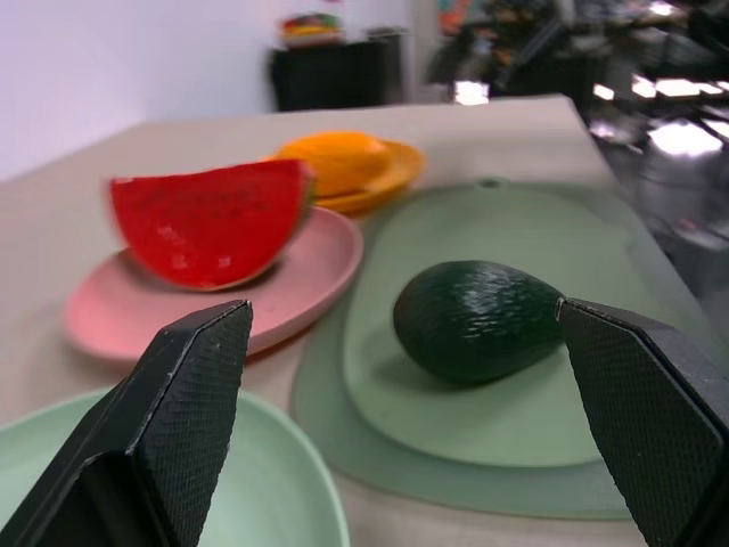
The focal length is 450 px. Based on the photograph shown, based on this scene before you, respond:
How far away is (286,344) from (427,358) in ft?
0.283

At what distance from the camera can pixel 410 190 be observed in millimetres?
411

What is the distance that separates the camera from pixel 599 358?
0.083 m

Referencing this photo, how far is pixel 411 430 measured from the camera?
0.629 ft

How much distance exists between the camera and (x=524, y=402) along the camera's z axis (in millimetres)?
195

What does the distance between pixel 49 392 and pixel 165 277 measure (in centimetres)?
9.7

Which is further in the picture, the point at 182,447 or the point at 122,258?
the point at 122,258

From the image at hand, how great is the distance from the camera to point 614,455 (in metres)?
0.078

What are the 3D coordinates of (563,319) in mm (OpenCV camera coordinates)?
(43, 10, 98)

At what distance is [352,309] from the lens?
0.264 metres

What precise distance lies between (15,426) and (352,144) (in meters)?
0.326

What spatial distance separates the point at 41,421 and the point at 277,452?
116 millimetres

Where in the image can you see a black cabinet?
[332, 75]

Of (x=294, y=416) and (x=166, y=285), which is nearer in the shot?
(x=294, y=416)

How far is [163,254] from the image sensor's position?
0.305 m

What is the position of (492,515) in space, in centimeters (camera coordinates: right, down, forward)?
(4.6, 8.7, 16.1)

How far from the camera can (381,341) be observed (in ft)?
0.784

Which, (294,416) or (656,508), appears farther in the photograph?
(294,416)
